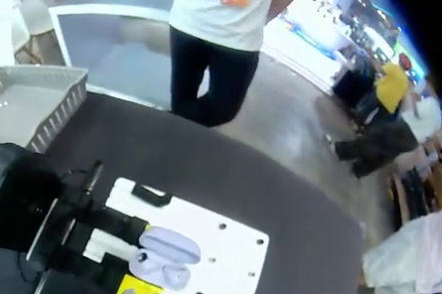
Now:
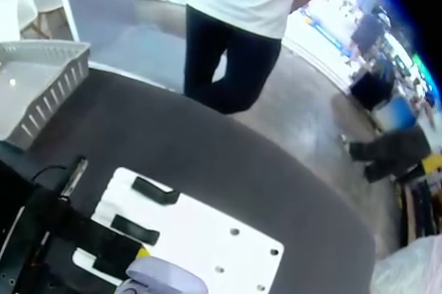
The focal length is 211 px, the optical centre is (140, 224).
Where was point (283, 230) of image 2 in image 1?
[270, 224]
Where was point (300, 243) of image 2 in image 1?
[287, 236]
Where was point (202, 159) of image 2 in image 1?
[189, 167]
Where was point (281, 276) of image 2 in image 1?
[270, 263]
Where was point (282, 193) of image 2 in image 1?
[263, 190]
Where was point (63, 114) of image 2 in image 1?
[65, 134]
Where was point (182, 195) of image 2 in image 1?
[174, 198]
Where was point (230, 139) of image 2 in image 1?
[213, 148]
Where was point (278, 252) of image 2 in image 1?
[264, 242]
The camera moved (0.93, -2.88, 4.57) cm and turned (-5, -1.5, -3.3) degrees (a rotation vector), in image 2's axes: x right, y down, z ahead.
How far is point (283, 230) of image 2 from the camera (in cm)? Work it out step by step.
Same point in image 1: (270, 224)
Lens distortion: too large to triangulate
Depth by eye ~ 29.2 cm
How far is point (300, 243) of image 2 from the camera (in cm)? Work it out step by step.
Same point in image 1: (287, 236)
Lens distortion: too large to triangulate
Depth by eye ~ 28.8 cm
